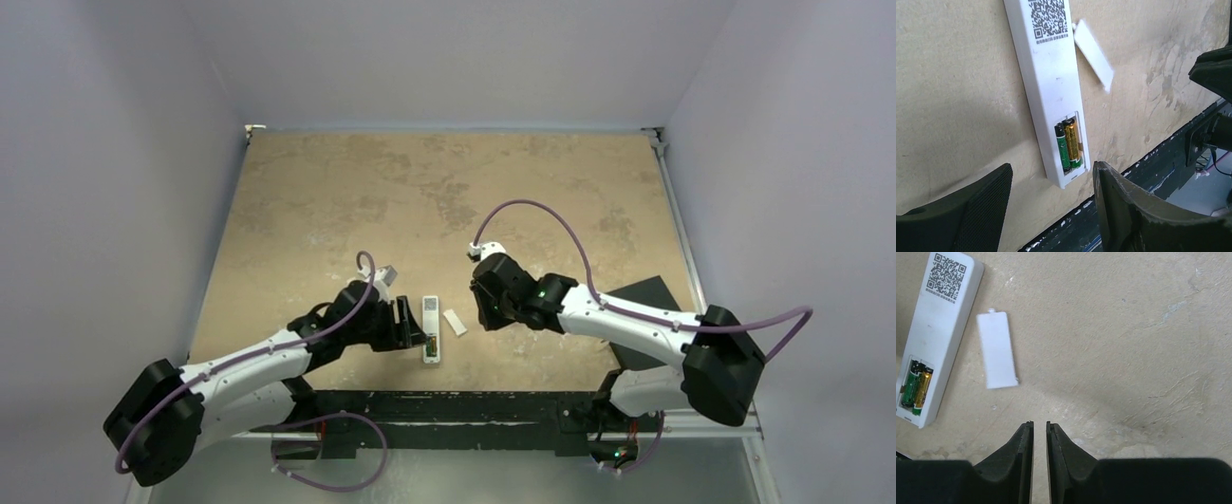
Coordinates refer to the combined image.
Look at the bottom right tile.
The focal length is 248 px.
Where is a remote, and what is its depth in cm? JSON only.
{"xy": [942, 319], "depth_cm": 18.7}
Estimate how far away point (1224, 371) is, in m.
0.18
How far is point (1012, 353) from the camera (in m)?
0.21
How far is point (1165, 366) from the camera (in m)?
0.19
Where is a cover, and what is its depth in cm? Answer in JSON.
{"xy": [997, 350], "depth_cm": 20.8}
